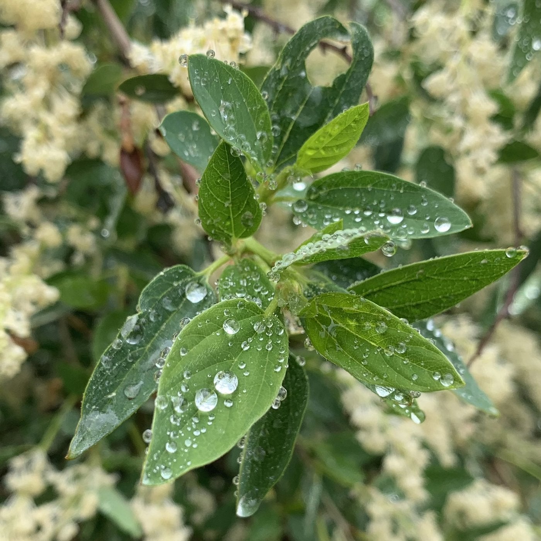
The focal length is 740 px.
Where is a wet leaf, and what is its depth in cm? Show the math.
Location: (213, 387)
Edge pixels: (153, 484), (262, 310)
Size in pixels = √((262 − 153)² + (484 − 310)²) = 205 px
Physical size ≈ 4.2 cm
Distance = focal length × physical size / size in pixels = 740 × 4.2 / 205 = 15.2 cm
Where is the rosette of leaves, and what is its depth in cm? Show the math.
Location: (262, 289)
Edge pixels: (163, 482), (368, 36)
Size in pixels = √((368 − 163)² + (482 − 36)²) = 491 px
Physical size ≈ 11.5 cm
Distance = focal length × physical size / size in pixels = 740 × 11.5 / 491 = 17.3 cm
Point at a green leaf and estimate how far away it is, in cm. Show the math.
Location: (137, 354)
Edge pixels: (71, 456), (191, 270)
Size in pixels = √((191 − 71)² + (456 − 270)²) = 221 px
Physical size ≈ 5.1 cm
Distance = focal length × physical size / size in pixels = 740 × 5.1 / 221 = 17.1 cm
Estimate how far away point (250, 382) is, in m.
0.152
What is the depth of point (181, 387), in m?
0.148
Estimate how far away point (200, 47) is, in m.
0.221
